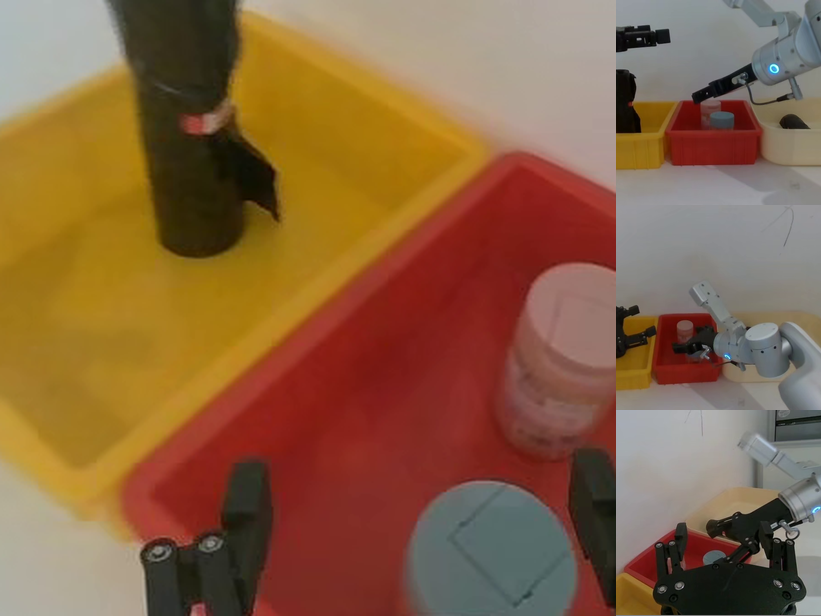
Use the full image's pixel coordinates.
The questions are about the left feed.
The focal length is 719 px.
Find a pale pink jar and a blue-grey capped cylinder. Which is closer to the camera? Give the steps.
Pale pink jar: at (580, 354), depth ≈ 25.7 cm
Blue-grey capped cylinder: at (494, 553), depth ≈ 20.7 cm
Comparison: 20.7 < 25.7
Closer to the camera: blue-grey capped cylinder
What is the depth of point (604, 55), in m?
0.295
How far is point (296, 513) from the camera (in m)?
0.295
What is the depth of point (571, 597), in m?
0.203
